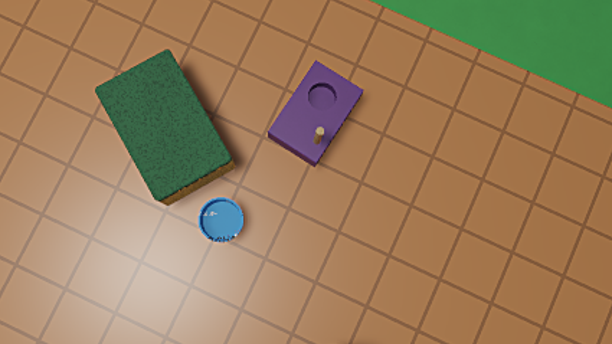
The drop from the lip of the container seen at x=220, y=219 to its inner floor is 12 mm.
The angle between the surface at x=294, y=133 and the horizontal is 0 degrees.
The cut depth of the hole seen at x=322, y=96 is 11 mm.
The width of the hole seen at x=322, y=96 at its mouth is 22 mm.
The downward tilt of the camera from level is 81 degrees.
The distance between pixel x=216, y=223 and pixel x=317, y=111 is 118 mm.
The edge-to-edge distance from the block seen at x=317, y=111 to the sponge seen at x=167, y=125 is 34 mm.
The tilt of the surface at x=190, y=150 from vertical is 90 degrees.
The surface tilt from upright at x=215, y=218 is 90 degrees.
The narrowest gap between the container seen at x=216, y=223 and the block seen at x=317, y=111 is 59 mm.
